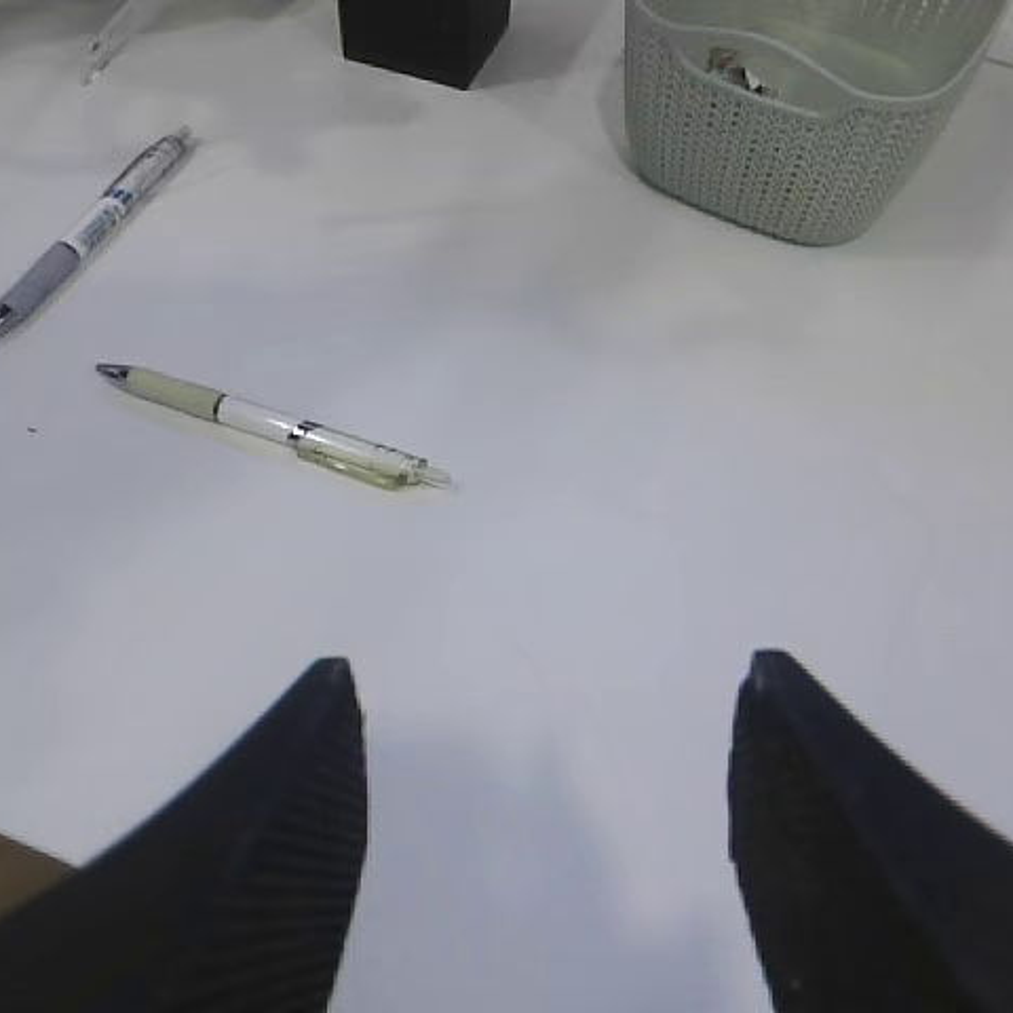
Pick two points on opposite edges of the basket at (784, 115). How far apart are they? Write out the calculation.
Actual size ≈ 14.2 cm
Edge pixels: (627, 122), (944, 122)
Apparent size = 944 - 627 = 317 px
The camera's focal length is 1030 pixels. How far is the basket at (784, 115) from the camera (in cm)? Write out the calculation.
Depth = focal length × actual size / apparent size = 1030 × 14.2 / 317 = 46.1 cm
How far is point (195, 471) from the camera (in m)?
0.397
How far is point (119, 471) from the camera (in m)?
0.395
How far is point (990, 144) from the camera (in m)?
0.557
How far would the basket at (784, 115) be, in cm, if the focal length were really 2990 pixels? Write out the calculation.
Depth = focal length × actual size / apparent size = 2990 × 14.2 / 317 = 133.9 cm
